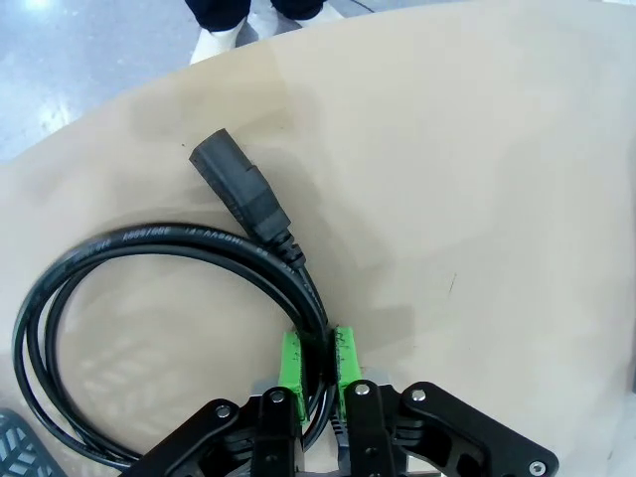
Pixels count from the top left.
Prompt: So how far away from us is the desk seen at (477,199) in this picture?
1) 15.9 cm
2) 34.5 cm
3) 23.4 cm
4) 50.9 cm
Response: 1) 15.9 cm

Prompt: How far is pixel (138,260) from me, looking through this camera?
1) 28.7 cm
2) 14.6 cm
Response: 2) 14.6 cm

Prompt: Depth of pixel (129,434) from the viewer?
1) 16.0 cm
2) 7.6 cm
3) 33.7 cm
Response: 1) 16.0 cm

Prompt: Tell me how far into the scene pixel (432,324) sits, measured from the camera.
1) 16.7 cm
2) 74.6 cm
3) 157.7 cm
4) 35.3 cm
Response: 1) 16.7 cm

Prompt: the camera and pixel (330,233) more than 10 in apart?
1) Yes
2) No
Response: 2) No

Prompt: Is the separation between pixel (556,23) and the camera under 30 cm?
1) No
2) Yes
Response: 2) Yes

